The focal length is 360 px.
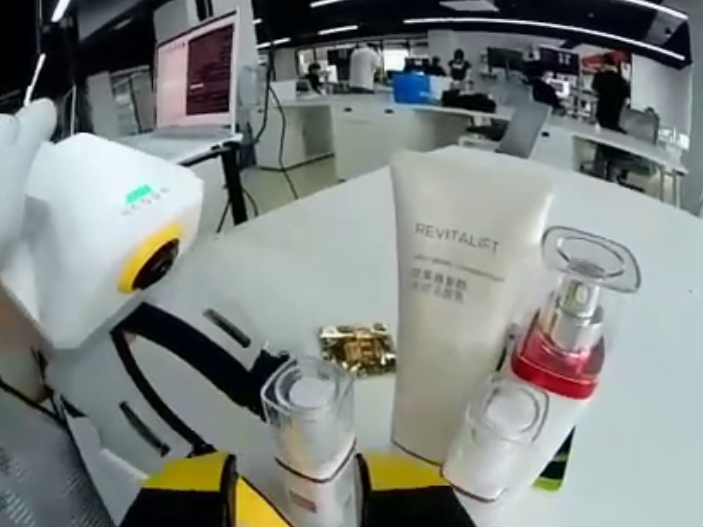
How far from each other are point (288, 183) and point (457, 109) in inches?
62.53

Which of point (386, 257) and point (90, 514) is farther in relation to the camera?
point (386, 257)

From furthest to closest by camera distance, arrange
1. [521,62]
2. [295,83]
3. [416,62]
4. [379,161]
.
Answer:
1. [416,62]
2. [521,62]
3. [295,83]
4. [379,161]

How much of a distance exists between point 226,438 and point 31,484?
0.514ft

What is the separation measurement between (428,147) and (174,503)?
9.234 ft

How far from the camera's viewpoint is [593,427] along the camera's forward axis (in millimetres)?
214

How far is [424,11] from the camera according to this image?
4484mm

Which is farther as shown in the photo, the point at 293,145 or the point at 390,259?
the point at 293,145

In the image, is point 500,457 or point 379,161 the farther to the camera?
point 379,161

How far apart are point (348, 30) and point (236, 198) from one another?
5.068m

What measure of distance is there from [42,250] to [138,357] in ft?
0.868

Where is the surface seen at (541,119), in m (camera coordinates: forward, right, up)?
(1.663, 1.041, 0.777)

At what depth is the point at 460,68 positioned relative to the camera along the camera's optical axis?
4.781m

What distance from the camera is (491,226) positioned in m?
0.119

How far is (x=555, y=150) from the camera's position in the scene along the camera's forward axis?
1909 millimetres

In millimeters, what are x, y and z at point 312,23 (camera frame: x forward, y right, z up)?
(4482, -419, 3527)

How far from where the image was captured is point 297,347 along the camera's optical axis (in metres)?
0.312

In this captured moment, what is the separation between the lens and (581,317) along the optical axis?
107 millimetres

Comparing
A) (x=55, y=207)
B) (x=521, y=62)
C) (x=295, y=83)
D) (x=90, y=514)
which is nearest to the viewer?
(x=55, y=207)

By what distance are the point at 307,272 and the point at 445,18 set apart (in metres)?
5.740

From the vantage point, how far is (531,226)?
0.365 feet

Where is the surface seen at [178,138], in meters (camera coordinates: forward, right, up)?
(0.649, -0.339, 0.261)

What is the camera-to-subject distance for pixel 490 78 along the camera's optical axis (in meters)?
4.570
